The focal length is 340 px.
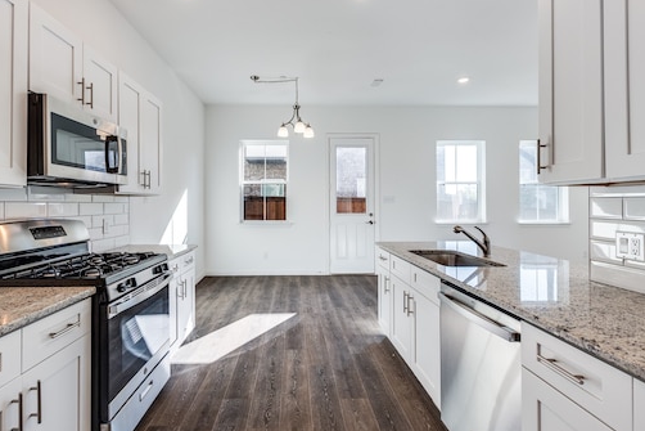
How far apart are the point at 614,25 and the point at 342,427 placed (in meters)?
2.15

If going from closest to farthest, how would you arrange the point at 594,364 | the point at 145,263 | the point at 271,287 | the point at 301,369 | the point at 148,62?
the point at 594,364 < the point at 145,263 < the point at 301,369 < the point at 148,62 < the point at 271,287

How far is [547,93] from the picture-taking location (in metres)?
1.49

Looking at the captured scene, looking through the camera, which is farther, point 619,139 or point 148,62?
point 148,62

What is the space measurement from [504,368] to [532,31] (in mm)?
3337

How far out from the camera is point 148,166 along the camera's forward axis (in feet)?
8.68

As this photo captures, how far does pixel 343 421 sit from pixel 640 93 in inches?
78.5

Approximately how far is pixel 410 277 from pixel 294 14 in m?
2.34

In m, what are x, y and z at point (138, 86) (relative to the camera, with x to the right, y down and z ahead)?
(-1.41, -0.98, 2.48)

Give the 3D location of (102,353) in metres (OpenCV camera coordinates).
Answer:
(-1.00, 0.62, 1.51)

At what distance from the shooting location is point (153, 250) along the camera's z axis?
2625 mm

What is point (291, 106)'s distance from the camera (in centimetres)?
560

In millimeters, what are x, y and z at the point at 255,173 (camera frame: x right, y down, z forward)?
(-1151, -721, 5664)

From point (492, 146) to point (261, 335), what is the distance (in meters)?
5.03

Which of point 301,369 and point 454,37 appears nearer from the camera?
point 301,369

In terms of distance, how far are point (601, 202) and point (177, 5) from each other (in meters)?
3.11

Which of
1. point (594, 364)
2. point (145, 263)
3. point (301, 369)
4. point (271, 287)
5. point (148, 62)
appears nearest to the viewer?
point (594, 364)

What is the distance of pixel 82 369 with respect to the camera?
4.79 ft

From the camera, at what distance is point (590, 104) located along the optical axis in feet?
4.24

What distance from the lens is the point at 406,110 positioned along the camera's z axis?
5860 millimetres

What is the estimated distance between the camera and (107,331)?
1513mm

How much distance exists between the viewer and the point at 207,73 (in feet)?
13.6
